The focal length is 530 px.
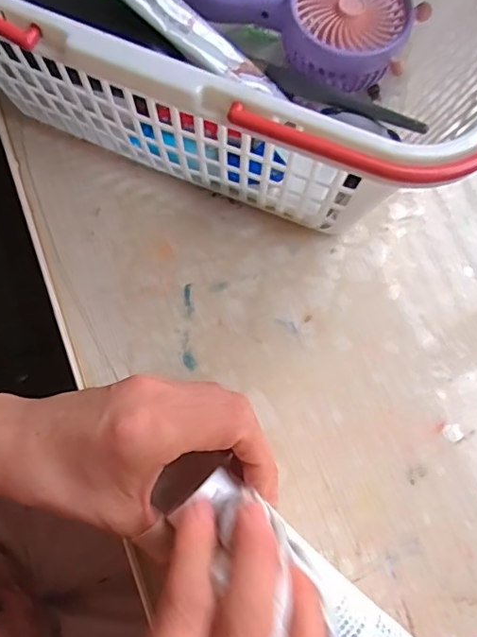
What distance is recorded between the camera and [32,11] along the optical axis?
20.0 cm

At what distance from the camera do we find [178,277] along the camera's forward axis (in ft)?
0.991

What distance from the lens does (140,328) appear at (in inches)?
11.54

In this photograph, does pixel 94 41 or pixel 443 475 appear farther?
pixel 443 475

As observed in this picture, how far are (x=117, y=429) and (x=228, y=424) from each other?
0.147ft

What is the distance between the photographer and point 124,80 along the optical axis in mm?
202

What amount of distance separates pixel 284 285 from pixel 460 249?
0.346ft

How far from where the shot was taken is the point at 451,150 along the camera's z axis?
0.654ft

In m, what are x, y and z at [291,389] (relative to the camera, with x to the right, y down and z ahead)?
(0.028, 0.039, 0.288)

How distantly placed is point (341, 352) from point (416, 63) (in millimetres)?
181

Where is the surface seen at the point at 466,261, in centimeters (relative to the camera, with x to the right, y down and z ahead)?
(13.1, -3.3, 31.6)

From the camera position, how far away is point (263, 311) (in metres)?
0.298

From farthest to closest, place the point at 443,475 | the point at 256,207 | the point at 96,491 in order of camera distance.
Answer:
1. the point at 256,207
2. the point at 443,475
3. the point at 96,491

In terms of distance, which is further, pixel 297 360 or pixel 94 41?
pixel 297 360

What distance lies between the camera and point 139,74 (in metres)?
0.198

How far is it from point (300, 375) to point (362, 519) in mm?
80

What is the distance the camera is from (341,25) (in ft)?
0.952

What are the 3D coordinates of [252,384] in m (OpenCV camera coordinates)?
(0.007, 0.036, 0.289)

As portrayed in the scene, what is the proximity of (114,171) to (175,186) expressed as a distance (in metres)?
0.037

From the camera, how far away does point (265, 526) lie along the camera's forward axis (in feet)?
0.682

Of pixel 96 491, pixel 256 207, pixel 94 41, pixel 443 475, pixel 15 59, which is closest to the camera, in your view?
pixel 94 41

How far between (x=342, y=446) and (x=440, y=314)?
0.311 feet

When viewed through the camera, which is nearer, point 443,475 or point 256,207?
point 443,475
